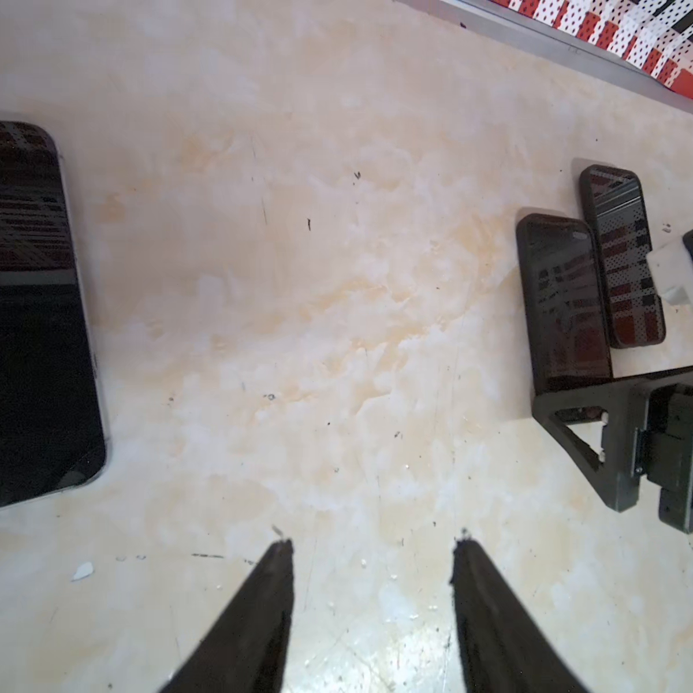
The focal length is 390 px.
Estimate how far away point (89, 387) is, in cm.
16.6
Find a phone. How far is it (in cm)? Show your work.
Position in the image: (614, 205)
Endpoints: (606, 166), (639, 345)
Size in the image = sqrt((639 - 606)^2 + (345 - 166)^2) = 182 px
Real size ≈ 14.8 cm
Depth = focal length * real size / size in the image = 390 * 14.8 / 182 = 31.7 cm
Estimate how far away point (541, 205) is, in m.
0.313
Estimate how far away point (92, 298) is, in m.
0.176
